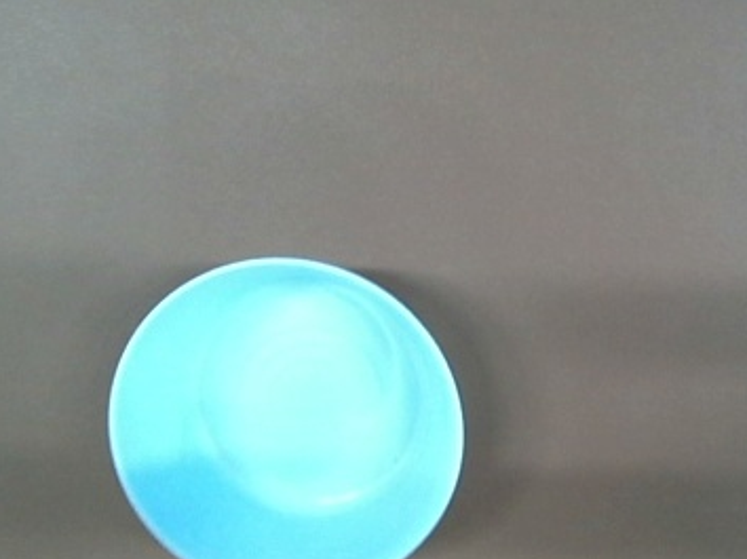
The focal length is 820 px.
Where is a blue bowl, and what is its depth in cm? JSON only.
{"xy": [288, 418], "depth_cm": 31.6}
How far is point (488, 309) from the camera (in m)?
0.311
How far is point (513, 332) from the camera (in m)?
0.313
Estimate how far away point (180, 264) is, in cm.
30.7
